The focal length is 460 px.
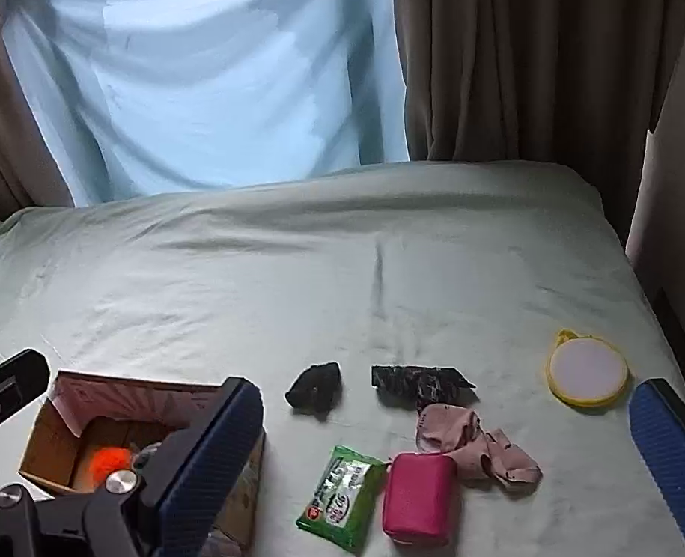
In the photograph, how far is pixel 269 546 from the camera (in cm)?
45.6

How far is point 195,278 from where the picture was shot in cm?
83.3

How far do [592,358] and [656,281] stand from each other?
47.3 centimetres

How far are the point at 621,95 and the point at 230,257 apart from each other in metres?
0.851

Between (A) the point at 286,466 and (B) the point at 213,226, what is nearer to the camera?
(A) the point at 286,466

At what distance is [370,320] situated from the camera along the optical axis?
0.681m

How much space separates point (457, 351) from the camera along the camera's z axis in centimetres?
60.7

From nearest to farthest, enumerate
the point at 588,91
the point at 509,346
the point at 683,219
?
the point at 509,346 → the point at 683,219 → the point at 588,91

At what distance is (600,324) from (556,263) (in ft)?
0.458

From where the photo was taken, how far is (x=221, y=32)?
39.40 inches

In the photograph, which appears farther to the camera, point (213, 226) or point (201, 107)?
point (201, 107)

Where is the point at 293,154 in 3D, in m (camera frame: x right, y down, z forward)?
(-0.142, -0.331, 1.223)

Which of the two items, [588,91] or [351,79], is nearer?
[588,91]

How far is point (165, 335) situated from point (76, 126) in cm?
93.1

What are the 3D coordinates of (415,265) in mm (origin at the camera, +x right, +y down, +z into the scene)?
(119, -21, 744)

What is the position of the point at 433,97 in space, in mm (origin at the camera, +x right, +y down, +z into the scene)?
(167, -351, 836)

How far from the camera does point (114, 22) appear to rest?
3.267 feet

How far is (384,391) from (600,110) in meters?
0.732

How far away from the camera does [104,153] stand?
1.302 m

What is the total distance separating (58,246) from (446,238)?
3.174ft

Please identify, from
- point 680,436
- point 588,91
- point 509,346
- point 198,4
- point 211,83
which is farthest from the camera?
point 211,83

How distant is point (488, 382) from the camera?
0.556 metres

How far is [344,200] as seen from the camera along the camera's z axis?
86.5 cm
